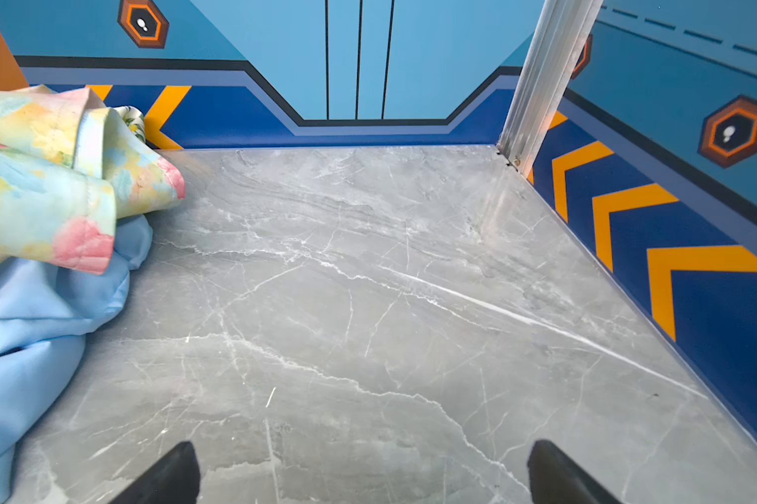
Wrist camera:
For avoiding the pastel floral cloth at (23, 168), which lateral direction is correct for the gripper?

right

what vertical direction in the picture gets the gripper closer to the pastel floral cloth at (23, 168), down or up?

up

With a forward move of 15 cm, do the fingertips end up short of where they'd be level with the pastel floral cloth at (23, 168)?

No

